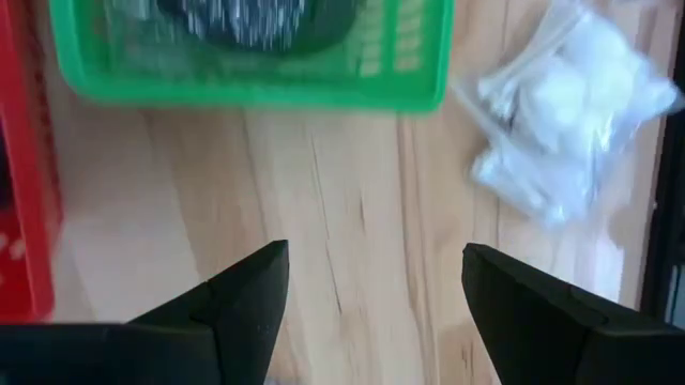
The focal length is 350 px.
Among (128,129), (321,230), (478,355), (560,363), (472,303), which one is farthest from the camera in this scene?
(478,355)

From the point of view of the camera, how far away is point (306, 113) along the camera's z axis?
0.543ft

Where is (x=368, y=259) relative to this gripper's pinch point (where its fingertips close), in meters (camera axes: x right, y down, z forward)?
(0.004, 0.019, 0.089)

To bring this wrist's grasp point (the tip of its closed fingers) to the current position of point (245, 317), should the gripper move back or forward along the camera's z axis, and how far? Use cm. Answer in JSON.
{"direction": "back", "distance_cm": 3.7}

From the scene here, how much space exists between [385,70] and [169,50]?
0.283ft

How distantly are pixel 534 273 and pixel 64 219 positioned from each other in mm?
167

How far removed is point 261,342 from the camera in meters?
0.082

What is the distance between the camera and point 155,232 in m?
0.152

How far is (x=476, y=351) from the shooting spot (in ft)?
0.825

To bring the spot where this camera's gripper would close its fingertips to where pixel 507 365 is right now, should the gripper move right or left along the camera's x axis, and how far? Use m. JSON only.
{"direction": "right", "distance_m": 0.029}

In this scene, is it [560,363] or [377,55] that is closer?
[560,363]

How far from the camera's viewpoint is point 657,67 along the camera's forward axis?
0.843ft

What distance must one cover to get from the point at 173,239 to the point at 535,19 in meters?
0.233

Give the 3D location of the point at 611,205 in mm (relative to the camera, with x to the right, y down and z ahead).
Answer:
(214, 10, 273)

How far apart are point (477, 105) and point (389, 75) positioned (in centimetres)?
7.5

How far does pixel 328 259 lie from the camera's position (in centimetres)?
18.8

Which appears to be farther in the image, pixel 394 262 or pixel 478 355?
pixel 478 355

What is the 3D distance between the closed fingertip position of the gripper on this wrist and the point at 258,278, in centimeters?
4.3

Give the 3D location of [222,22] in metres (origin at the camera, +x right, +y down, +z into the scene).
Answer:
(-0.048, -0.068, 0.137)

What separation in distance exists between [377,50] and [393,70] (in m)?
0.015

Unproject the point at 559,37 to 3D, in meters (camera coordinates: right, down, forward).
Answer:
(0.117, -0.084, 0.186)

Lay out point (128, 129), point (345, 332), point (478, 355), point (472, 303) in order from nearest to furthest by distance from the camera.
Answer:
point (472, 303)
point (128, 129)
point (345, 332)
point (478, 355)

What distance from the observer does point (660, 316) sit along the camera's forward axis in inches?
12.46

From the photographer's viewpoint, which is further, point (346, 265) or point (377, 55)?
point (346, 265)

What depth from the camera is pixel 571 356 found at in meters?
0.062

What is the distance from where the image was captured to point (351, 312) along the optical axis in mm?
202

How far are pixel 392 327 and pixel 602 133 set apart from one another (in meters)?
0.159
